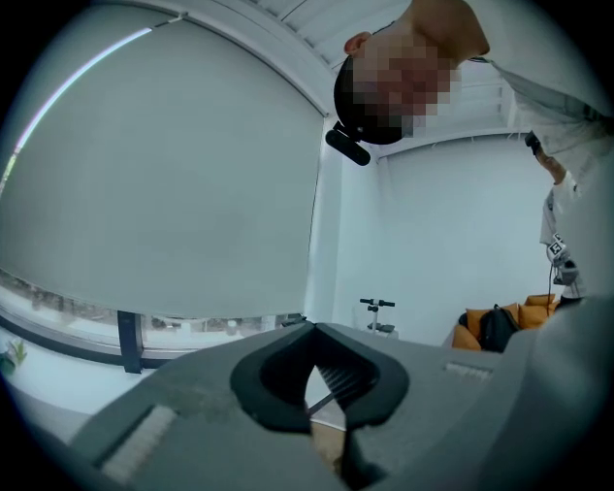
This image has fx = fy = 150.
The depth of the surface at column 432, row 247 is 124 cm.
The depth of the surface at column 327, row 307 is 80 cm.
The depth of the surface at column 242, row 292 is 62 cm.
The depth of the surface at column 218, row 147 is 57 cm.
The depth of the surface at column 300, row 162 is 96 cm.
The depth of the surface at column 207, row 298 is 51 cm.
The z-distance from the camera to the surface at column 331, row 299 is 80 cm.
